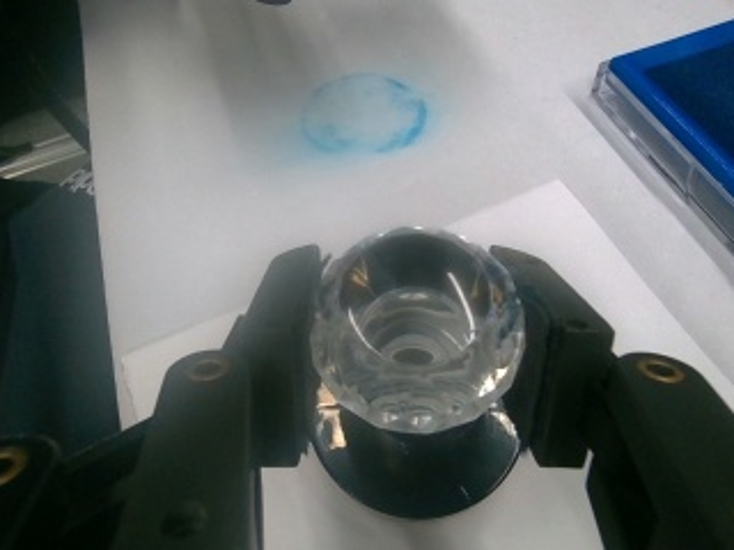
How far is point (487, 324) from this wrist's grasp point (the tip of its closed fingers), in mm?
35

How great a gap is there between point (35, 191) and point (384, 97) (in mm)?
195

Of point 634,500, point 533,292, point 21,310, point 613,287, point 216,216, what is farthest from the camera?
point 21,310

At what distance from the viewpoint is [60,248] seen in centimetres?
23.2

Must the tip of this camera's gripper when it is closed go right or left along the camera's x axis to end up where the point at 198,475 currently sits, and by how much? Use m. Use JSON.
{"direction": "left", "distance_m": 0.026}

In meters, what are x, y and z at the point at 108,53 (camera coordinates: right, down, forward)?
(-0.120, -0.104, 0.230)

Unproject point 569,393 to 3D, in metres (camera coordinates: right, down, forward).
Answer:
(0.031, 0.018, 0.077)

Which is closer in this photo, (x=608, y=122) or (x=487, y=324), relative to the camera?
(x=487, y=324)

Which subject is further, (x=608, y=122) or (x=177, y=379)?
(x=608, y=122)

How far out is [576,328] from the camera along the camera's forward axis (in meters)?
0.074

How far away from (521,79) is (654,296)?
0.328ft

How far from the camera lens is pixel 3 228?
0.772ft

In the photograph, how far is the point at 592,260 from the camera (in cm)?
15.2

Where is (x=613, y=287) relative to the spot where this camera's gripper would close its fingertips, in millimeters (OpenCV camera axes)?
(64, -3, 34)

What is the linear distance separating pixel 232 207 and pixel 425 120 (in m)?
0.079

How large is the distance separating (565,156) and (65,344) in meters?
0.212

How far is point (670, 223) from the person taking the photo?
6.13 inches

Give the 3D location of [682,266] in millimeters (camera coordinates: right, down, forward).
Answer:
(94, -2, 148)

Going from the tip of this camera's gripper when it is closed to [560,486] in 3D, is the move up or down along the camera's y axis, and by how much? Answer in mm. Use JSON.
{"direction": "down", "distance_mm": 45}

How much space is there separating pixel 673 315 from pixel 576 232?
0.036 m

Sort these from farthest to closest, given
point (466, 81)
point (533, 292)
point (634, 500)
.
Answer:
point (466, 81), point (533, 292), point (634, 500)

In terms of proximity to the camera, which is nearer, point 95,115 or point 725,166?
point 725,166

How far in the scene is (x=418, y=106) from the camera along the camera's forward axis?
19.3 centimetres

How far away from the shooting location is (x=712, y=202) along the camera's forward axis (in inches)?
5.89

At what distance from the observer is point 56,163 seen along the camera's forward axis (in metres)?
1.129

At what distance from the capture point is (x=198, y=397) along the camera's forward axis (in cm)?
6.5

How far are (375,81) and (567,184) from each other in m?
0.088
